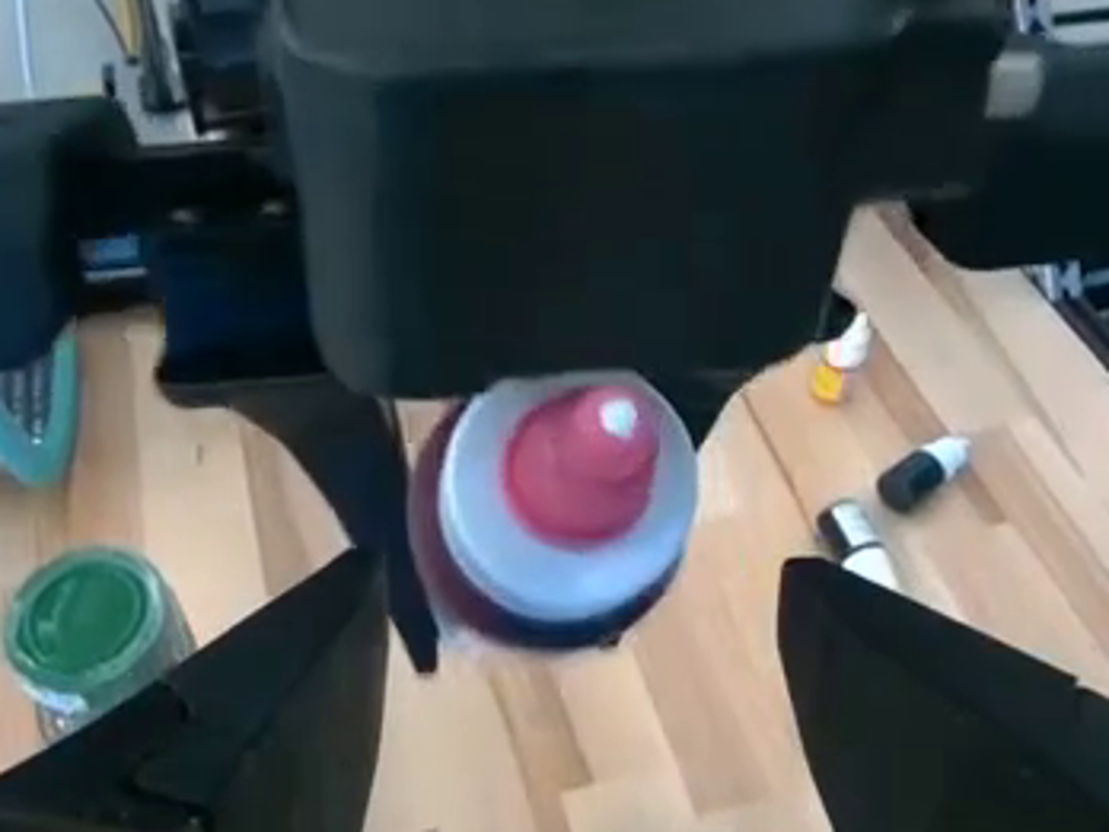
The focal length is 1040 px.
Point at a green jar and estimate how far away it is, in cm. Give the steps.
Location: (97, 639)
Edges: (14, 669), (170, 591)
Apparent span = √((170 − 14)² + (669 − 591)²) = 174 px
Real span ≈ 4.4 cm
Distance = focal length × real span ÷ apparent span = 1040 × 4.4 ÷ 174 = 26.3 cm
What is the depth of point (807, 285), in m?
0.083
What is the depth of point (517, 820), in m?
0.354
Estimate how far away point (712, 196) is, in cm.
7.7
